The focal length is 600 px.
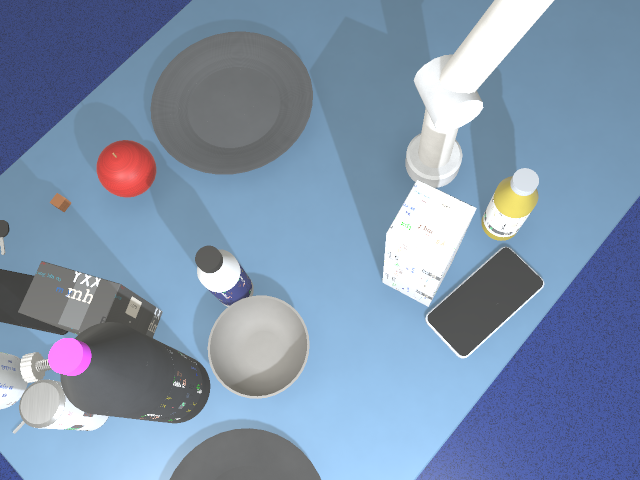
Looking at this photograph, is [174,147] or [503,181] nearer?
[503,181]

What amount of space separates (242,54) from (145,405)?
0.58 m

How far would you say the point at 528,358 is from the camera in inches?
54.10

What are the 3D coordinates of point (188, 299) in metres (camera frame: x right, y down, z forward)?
(-0.184, 0.083, 0.832)

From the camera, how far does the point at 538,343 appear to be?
1.38m

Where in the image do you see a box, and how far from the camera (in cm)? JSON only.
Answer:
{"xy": [85, 301], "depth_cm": 68.3}

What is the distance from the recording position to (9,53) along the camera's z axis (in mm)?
1775

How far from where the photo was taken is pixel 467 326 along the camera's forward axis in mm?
782

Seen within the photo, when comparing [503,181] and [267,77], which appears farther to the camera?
[267,77]

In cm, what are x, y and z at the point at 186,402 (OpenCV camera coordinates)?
(-15.8, 19.2, 70.6)

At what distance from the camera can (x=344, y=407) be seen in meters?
0.77

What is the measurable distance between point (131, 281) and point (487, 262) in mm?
497

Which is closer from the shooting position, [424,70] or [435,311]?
[424,70]

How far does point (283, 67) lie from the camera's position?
3.048 ft

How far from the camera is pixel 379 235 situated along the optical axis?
84.1 centimetres

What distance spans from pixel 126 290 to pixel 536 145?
1.970 ft

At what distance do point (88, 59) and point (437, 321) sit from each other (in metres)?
1.42

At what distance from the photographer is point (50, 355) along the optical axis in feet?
1.64
